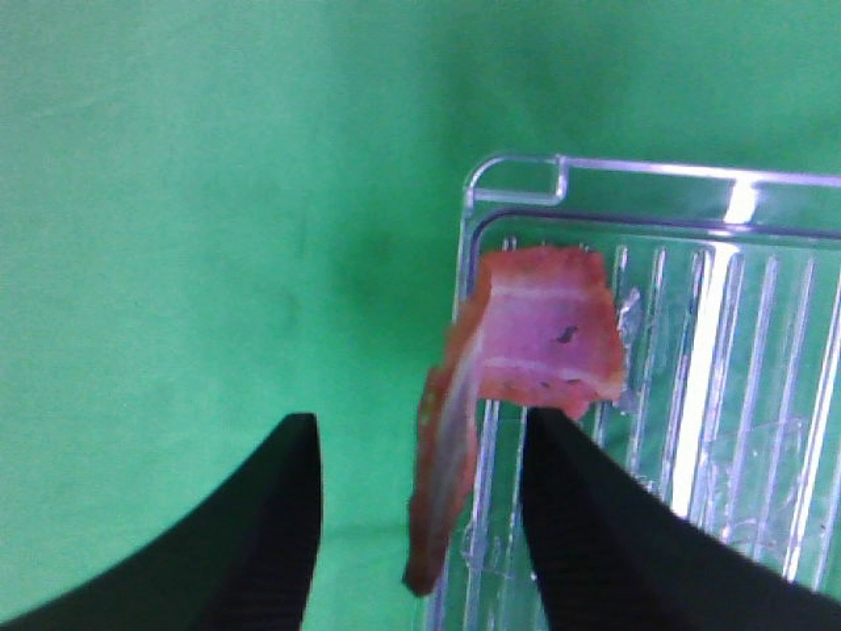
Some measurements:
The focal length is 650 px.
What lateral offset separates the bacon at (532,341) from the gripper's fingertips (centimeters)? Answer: 3.5 cm to the right
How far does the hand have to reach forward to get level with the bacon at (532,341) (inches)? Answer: 2.8 in
